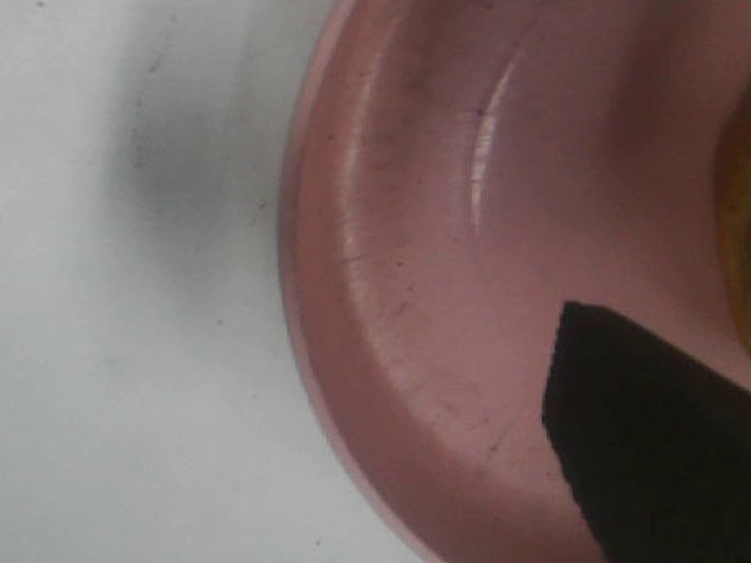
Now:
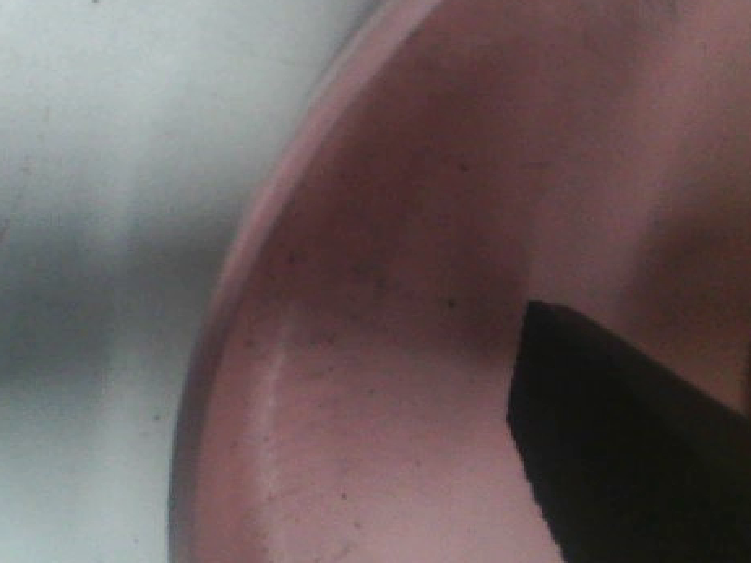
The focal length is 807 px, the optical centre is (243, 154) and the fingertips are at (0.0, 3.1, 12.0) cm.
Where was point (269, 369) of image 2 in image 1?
[344, 158]
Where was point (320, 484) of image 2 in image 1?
[382, 253]
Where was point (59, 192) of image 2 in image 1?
[195, 35]
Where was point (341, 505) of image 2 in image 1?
[398, 271]
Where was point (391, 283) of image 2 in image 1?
[433, 95]
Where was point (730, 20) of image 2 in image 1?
out of view
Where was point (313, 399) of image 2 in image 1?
[377, 185]
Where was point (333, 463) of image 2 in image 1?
[392, 236]
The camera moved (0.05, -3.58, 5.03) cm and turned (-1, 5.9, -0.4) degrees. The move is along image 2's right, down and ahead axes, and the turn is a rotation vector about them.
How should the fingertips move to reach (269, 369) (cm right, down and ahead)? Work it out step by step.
Match in image 1: (344, 158)
Lens distortion: small
With the camera's turn undone = (344, 158) rotated by (1, -5.9, 0.4) degrees = (260, 144)
Shift in y = 144 - 369 = -225 px
Pixels from centre = 144 - 154 = -10 px
Depth = (focal length * move down - pixels from centre * move ahead) / shift = (807 * (-3.58) - (-10) * 5.03) / (-225) = (-2889.06 - (-50.3)) / (-225) = -2838.76 / (-225) = 12.6 cm
Right of the camera = (x - centre x) * depth / focal length = (269 - 243) * 12.6 / 807 = 0.4 cm
Down from the camera = (y - centre y) * depth / focal length = (369 - 154) * 12.6 / 807 = 3.4 cm
From the fingertips = (right, down, depth) - fingertips = (0.4, 3.4, 12.6) - (0.0, 3.1, 12.0) = (0.4, 0.3, 0.6) cm
Is that point where the fingertips would close? yes
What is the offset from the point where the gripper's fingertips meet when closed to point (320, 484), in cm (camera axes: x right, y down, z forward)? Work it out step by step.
Match in image 1: (382, 253)
Lens distortion: small
With the camera's turn undone = (382, 253) rotated by (1, -5.9, 0.4) degrees = (297, 238)
Shift in y = 238 - 484 = -246 px
Pixels from centre = 238 - 154 = 84 px
Depth = (focal length * move down - pixels from centre * move ahead) / shift = (807 * (-3.58) - 84 * 5.03) / (-246) = (-2889.06 - 422.52) / (-246) = -3311.58 / (-246) = 13.5 cm
Right of the camera = (x - centre x) * depth / focal length = (320 - 243) * 13.5 / 807 = 1.3 cm
Down from the camera = (y - centre y) * depth / focal length = (484 - 154) * 13.5 / 807 = 5.5 cm
From the fingertips = (right, down, depth) - fingertips = (1.3, 5.5, 13.5) - (0.0, 3.1, 12.0) = (1.3, 2.4, 1.5) cm
Is that point where the fingertips would close? no
